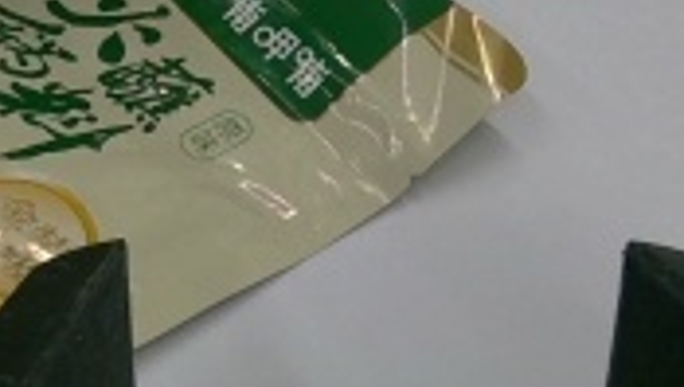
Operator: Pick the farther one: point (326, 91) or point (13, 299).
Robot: My answer is point (326, 91).
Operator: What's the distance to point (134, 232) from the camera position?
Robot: 6.4 in from the camera.
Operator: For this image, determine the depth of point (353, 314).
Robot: Depth: 6.6 in.
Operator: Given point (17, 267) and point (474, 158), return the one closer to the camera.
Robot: That would be point (17, 267).
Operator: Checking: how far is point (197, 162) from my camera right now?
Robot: The camera is 7.1 in from point (197, 162).
